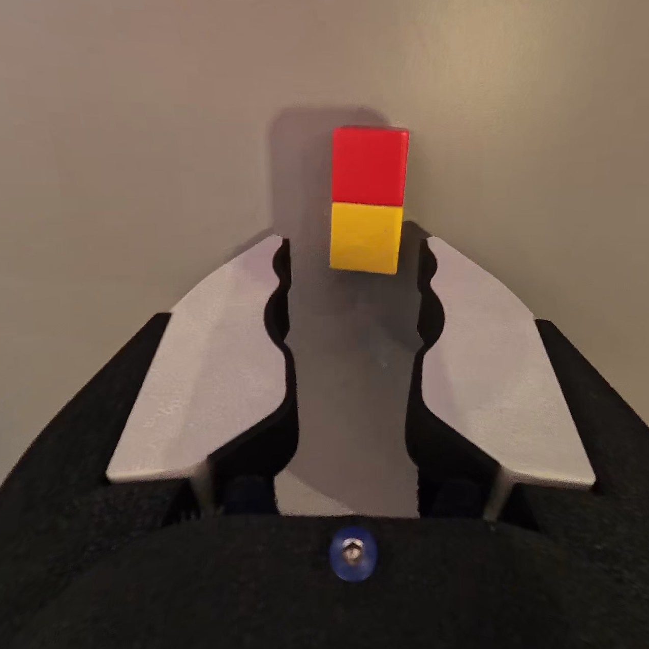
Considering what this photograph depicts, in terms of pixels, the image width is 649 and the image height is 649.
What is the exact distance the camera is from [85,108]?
164 millimetres

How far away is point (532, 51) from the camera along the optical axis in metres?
0.125

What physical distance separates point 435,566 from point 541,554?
0.043 feet

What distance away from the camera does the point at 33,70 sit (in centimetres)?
16.0

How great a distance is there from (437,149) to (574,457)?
12.0 cm

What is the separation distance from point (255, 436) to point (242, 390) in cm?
1.0

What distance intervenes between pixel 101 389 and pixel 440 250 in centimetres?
8.7

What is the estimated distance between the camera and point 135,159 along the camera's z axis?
0.560 ft

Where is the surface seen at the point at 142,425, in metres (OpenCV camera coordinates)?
(-0.030, 0.016, 0.074)

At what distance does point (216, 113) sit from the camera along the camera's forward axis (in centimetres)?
15.5

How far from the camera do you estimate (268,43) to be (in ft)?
0.457

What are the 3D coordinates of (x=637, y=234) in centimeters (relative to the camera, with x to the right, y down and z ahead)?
(12.4, -3.6, 14.9)

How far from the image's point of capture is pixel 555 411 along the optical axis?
7.2cm

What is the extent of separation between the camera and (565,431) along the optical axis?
0.069m

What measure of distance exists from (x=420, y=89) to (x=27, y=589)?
0.159 metres

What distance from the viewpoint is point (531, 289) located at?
0.168 m

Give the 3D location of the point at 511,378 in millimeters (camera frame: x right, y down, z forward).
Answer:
(36, 10, 78)
